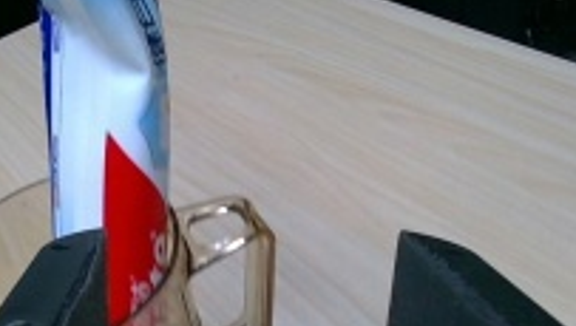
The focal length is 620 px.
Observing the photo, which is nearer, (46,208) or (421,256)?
(421,256)

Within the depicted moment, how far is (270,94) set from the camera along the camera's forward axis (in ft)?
1.37

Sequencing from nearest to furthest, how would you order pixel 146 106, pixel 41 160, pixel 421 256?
pixel 421 256 < pixel 146 106 < pixel 41 160

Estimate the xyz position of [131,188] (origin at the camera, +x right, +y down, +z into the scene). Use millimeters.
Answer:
(-44, 7, 169)

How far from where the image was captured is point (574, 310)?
27.6 centimetres

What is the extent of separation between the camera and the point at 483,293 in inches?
3.25

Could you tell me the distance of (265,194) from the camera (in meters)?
0.34

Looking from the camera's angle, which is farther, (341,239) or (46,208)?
(341,239)

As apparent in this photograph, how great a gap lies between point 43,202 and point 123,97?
6.8 centimetres

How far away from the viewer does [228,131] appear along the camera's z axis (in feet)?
1.28

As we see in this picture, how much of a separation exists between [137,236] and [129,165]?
2.1 cm

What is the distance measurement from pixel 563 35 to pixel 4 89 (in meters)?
1.35

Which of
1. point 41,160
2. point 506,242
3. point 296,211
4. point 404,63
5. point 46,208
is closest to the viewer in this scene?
point 46,208

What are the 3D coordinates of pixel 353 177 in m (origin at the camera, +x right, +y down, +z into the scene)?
(0.034, 0.009, 0.350)

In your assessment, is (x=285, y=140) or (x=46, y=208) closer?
(x=46, y=208)

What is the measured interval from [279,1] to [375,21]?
0.08 m

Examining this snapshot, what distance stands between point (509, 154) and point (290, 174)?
0.381 ft

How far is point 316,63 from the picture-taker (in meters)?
0.44

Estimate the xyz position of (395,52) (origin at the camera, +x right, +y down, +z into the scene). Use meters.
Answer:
(0.070, -0.074, 0.445)

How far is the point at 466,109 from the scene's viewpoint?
0.39 metres

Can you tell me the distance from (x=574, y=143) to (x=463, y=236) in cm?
9.4

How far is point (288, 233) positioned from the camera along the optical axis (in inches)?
12.55

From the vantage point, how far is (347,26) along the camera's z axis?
1.557 feet
